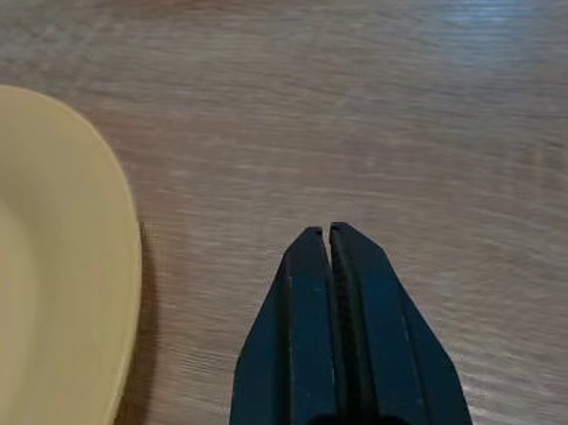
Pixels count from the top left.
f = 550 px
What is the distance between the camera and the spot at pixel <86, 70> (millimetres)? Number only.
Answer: 212
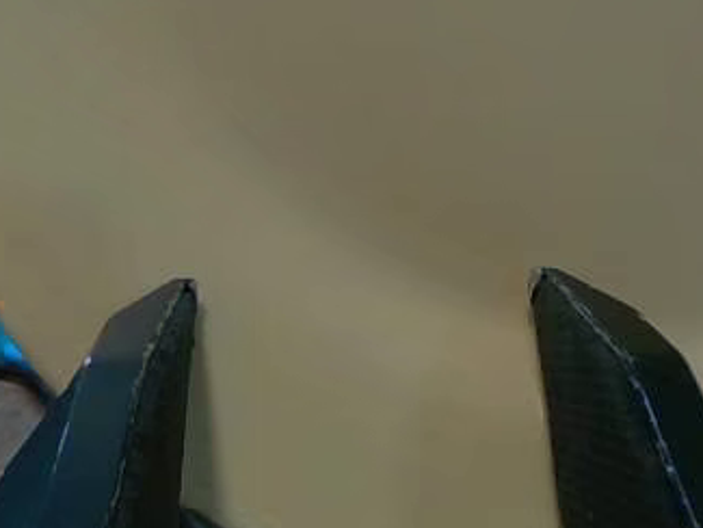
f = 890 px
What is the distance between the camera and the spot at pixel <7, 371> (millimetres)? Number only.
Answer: 126
